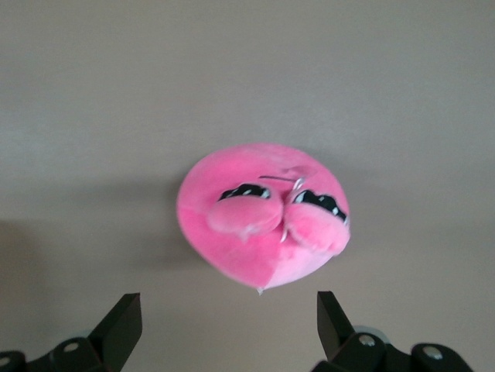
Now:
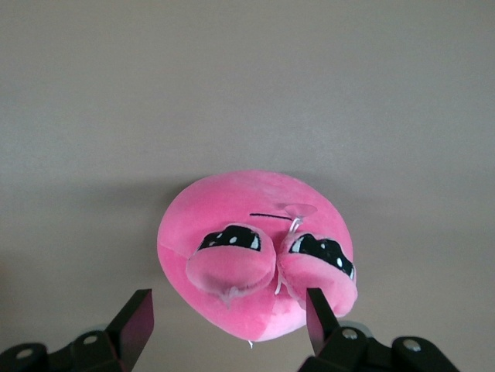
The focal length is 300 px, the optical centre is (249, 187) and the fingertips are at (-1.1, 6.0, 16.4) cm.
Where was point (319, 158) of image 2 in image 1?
[320, 134]
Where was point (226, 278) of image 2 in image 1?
[243, 219]
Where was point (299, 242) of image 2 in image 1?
[301, 196]
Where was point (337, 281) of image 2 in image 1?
[333, 224]
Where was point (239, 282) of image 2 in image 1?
[253, 221]
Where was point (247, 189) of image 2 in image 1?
[256, 157]
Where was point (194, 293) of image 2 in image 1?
[213, 243]
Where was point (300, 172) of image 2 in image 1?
[302, 147]
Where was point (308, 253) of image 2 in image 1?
[308, 202]
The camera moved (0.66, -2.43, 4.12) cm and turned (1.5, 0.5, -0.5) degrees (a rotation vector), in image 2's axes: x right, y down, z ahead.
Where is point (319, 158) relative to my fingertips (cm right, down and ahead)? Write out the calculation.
In image 1: (320, 134)
Lens distortion: small
Without the rotation = (320, 134) rotated by (-1.5, -0.5, 0.5) degrees = (317, 143)
Shift in y = 143 - 158 = -15 px
Pixels from centre = 143 - 187 = -44 px
Depth = (focal length · move down - pixels from centre · move ahead) / shift = (300 · (-2.43) - (-44) · 4.12) / (-15) = (-729 - (-181.28)) / (-15) = -547.72 / (-15) = 36.5 cm
Right of the camera = (x - centre x) · depth / focal length = (319 - 249) · 36.5 / 300 = 8.5 cm
Down from the camera = (y - centre y) · depth / focal length = (158 - 187) · 36.5 / 300 = -3.5 cm
Offset = (right, down, depth) - fingertips = (8.5, -3.5, 36.5) - (-1.1, 6.0, 16.4) = (9.6, -9.5, 20.1) cm
Would closing now pinch that exact spot? no
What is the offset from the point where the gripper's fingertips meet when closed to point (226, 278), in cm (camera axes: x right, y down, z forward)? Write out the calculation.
In image 1: (243, 219)
Lens distortion: small
Without the rotation = (243, 219) rotated by (-1.5, -0.5, 0.5) degrees = (240, 227)
Shift in y = 227 - 278 = -51 px
Pixels from centre = 227 - 187 = 40 px
Depth = (focal length · move down - pixels from centre · move ahead) / shift = (300 · (-2.43) - 40 · 4.12) / (-51) = (-729 - 164.8) / (-51) = -893.8 / (-51) = 17.5 cm
Right of the camera = (x - centre x) · depth / focal length = (226 - 249) · 17.5 / 300 = -1.3 cm
Down from the camera = (y - centre y) · depth / focal length = (278 - 187) · 17.5 / 300 = 5.3 cm
Offset = (right, down, depth) - fingertips = (-1.3, 5.3, 17.5) - (-1.1, 6.0, 16.4) = (-0.2, -0.7, 1.1) cm
Would closing now pinch that exact spot? maybe
